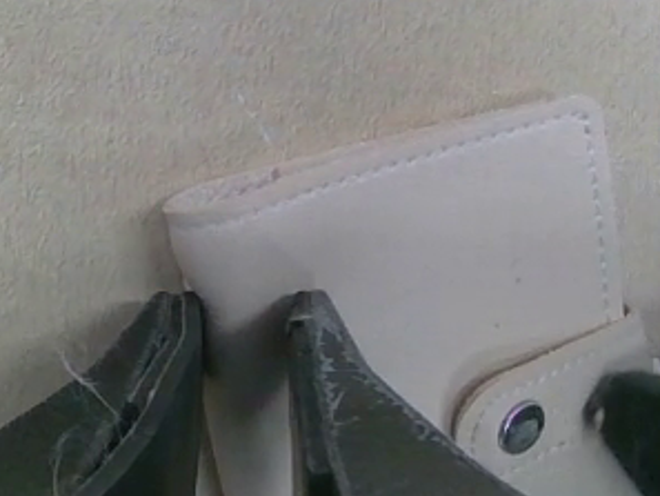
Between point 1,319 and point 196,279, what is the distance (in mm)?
30

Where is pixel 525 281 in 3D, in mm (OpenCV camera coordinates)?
(33, 5, 166)

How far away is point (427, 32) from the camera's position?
0.16 m

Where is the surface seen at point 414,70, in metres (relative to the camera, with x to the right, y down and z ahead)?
(0.014, -0.031, 0.163)

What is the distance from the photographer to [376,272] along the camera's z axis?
0.504 ft

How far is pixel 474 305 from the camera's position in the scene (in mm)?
162

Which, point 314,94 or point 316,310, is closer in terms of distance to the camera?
point 316,310

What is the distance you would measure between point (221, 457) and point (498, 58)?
84 millimetres

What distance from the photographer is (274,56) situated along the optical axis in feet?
0.50

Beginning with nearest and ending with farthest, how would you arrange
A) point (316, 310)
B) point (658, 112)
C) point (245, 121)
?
1. point (316, 310)
2. point (245, 121)
3. point (658, 112)

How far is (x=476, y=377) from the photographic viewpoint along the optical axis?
0.545ft

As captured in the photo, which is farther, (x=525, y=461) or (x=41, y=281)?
(x=525, y=461)

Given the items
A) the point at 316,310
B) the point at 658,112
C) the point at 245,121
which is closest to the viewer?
the point at 316,310

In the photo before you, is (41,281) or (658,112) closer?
(41,281)

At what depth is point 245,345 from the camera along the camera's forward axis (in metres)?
0.15

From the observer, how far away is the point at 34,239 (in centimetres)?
14.4

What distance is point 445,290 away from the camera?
15.9cm

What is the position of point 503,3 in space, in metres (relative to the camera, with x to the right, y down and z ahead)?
(0.031, -0.044, 0.168)

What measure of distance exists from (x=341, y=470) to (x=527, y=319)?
9.2 cm

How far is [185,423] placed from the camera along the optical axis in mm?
115

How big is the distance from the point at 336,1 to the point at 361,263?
4.3cm

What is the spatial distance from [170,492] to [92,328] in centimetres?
5.6
